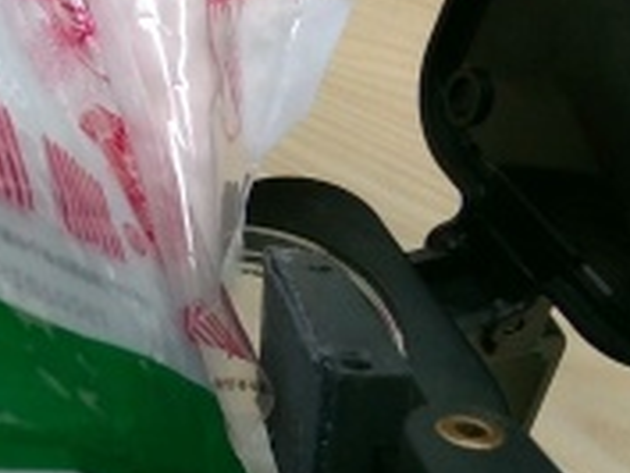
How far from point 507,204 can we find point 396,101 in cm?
19.5

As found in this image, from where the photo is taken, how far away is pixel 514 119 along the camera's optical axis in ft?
0.453

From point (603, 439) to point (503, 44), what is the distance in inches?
4.92

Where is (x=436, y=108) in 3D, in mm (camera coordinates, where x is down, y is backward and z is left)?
(-24, -151, -21)

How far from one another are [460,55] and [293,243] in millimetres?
46

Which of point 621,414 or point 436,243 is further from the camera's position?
point 621,414

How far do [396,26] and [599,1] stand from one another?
0.263 metres

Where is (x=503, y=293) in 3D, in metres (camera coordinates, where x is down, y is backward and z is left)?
(0.010, -0.137, -0.030)

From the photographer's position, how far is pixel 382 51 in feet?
1.176

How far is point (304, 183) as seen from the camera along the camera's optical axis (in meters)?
0.151

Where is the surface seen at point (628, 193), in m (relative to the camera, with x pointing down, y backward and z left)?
(-0.006, -0.119, -0.043)

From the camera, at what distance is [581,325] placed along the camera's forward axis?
126 millimetres

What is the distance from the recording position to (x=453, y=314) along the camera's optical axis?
13.1 cm

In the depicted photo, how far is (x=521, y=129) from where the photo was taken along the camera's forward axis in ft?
0.450

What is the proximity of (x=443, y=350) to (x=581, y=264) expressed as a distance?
1.37 inches

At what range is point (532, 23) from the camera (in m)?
0.132

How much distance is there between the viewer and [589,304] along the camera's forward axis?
125 millimetres

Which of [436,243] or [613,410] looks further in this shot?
[613,410]

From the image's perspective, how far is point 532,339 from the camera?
0.140m
